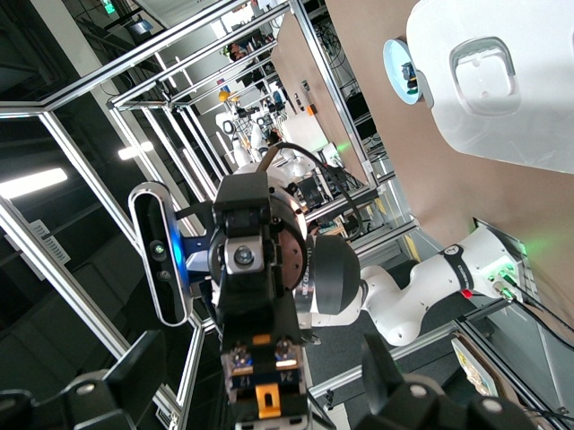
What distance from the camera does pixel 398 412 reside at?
9.6cm

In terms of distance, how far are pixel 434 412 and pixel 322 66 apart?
2.168 metres

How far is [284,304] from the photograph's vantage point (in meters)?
0.210

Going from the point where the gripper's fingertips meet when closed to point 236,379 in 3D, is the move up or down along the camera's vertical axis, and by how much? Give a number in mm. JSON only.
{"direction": "down", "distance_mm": 23}

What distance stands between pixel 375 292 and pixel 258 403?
0.793 m

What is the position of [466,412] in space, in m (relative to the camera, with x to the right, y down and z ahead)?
(0.052, 0.057, 0.100)

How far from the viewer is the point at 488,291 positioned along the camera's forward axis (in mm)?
930

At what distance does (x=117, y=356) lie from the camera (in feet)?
3.428

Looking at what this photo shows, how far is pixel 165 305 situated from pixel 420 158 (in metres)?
1.088

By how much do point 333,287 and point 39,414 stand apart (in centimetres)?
27.6

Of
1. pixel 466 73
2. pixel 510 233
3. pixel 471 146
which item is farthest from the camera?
pixel 510 233

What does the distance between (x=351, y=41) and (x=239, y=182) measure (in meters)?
1.244

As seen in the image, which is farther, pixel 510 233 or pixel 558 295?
pixel 510 233

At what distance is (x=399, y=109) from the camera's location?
115.0cm

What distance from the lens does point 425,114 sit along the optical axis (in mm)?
982

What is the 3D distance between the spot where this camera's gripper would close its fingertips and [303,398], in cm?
3.8

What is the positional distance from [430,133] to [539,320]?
1.911ft

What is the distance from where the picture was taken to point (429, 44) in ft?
1.645

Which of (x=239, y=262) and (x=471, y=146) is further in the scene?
(x=471, y=146)

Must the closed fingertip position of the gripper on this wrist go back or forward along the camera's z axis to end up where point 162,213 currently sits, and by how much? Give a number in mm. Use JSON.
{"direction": "forward", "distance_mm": 85}

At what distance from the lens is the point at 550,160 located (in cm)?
38.3

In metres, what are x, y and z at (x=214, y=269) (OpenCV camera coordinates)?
(-0.049, 0.035, 0.230)

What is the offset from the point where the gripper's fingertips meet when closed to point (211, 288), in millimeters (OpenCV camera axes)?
(-55, 1, 130)

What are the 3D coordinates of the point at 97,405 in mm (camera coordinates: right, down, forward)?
(-56, 55, 100)

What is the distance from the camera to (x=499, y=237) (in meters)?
0.898

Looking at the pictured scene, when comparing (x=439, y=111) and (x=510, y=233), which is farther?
(x=510, y=233)

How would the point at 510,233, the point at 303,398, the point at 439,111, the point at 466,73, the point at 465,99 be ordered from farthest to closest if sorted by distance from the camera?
the point at 510,233 > the point at 439,111 > the point at 465,99 > the point at 466,73 > the point at 303,398
